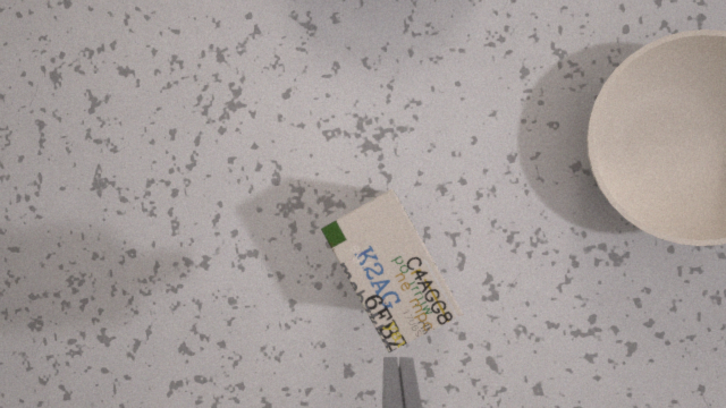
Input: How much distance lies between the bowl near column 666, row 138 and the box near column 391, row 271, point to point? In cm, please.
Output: 18.9 centimeters.
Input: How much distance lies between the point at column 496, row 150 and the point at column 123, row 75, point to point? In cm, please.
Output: 25.6 centimeters.
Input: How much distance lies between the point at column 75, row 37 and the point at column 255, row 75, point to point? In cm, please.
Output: 13.3 centimeters.
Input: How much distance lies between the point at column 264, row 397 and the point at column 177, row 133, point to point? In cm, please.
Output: 18.7 centimeters.
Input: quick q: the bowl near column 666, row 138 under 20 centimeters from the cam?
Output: No.
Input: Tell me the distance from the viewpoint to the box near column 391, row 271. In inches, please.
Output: 7.6 inches.
